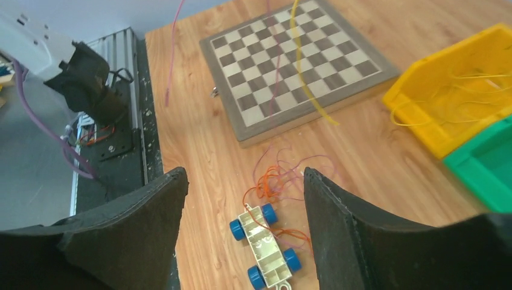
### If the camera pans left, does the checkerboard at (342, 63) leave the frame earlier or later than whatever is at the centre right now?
Earlier

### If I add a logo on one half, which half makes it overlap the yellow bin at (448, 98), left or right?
Right

